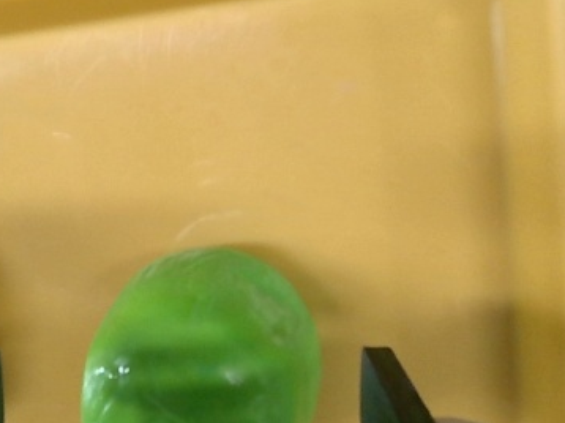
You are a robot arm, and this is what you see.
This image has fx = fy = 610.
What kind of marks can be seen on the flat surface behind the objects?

Faint, pale scratches

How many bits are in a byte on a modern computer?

Eight bits

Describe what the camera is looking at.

A shiny, rounded green object rests on a yellow, tray-like surface and is cut off by the bottom of the photo. A dark, angular piece pokes in from the bottom edge to its right. The picture is a little blurry.

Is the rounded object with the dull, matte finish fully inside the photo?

The rounded object is actually shiny rather than matte, and its lower part is cut off.

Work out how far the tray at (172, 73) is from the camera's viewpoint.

Relative to the camera, the tray at (172, 73) sits at a depth of 21.3 cm.

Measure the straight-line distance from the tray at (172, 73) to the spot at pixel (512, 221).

The estimated distance from the spot at pixel (512, 221) to the tray at (172, 73) is 12.5 cm.

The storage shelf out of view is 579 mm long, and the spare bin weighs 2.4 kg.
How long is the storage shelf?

579 mm

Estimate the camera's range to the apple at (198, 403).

The z-distance from the camera to the apple at (198, 403) is 16.3 cm.

